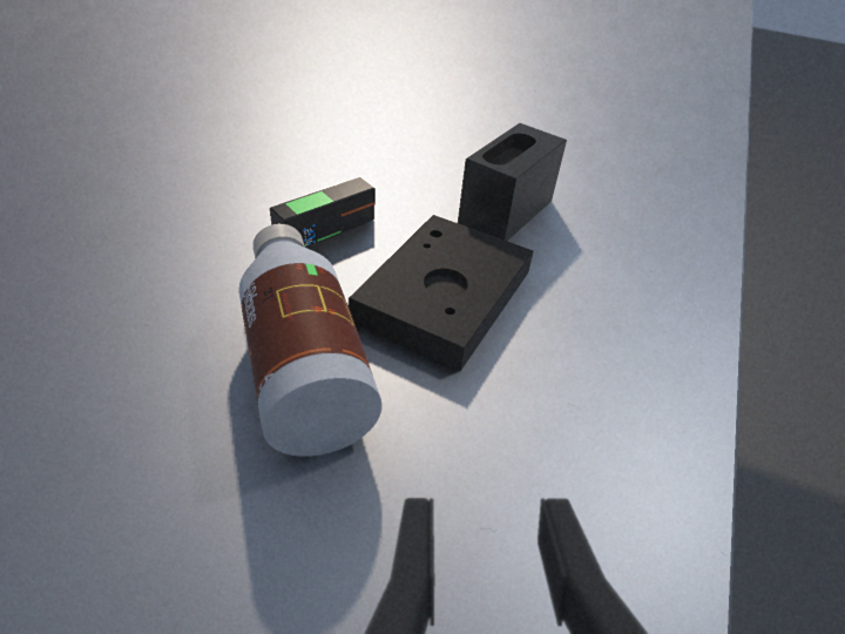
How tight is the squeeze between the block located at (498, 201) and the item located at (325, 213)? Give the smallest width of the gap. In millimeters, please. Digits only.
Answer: 61
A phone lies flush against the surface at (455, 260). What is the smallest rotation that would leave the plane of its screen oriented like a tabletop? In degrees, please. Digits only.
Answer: 0
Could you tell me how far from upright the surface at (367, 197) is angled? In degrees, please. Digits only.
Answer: 1
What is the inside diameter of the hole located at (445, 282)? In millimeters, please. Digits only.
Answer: 27
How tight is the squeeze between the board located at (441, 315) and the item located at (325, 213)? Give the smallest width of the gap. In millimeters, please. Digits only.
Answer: 44
